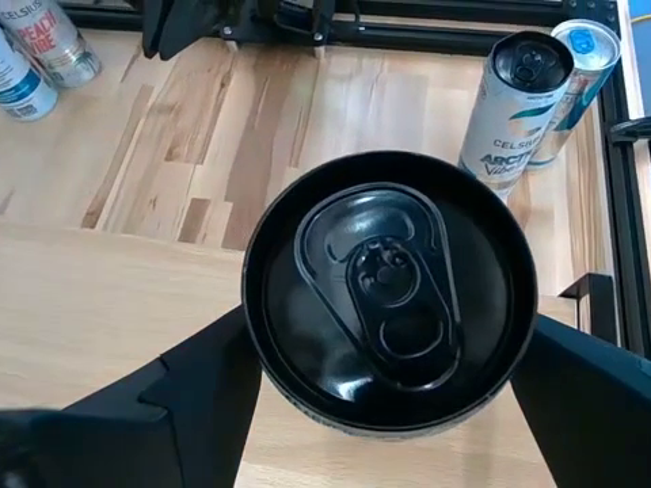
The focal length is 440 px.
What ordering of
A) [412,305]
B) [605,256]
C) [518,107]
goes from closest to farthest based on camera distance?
[412,305], [518,107], [605,256]

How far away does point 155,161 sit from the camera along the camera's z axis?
18.76 inches

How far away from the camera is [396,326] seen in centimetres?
8.3

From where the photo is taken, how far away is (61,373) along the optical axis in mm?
244

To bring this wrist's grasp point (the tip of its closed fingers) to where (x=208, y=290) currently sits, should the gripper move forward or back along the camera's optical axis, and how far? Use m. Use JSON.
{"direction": "forward", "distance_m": 0.145}

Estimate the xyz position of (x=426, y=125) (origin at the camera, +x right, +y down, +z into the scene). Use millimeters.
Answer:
(108, -127, 464)

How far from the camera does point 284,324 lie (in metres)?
0.091

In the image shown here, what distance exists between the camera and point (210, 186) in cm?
45.8

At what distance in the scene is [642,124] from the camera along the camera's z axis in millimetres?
400

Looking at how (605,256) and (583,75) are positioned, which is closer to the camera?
(583,75)

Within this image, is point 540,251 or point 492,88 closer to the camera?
point 492,88

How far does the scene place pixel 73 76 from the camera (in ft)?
1.697

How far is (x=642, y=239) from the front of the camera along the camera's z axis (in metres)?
0.368

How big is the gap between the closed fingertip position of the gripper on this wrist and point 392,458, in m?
0.132

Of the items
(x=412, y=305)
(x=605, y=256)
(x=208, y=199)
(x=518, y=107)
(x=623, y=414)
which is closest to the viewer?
(x=623, y=414)

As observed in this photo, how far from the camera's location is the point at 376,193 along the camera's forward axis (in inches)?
3.58

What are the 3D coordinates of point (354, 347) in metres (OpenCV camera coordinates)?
(0.006, 0.020, 0.084)

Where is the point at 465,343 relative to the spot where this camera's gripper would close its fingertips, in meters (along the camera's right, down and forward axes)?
(0.011, 0.001, -0.022)

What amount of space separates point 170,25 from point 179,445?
0.280 meters

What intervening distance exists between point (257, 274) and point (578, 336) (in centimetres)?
6.5

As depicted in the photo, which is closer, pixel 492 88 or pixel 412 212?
pixel 412 212

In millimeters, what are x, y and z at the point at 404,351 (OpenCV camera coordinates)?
(15, 20, 82)

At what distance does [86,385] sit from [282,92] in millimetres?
367

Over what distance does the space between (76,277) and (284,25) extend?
36.9 centimetres

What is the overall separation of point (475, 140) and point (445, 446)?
0.236m

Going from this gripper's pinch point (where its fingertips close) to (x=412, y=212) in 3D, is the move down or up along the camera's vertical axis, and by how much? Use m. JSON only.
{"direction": "up", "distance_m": 0.025}
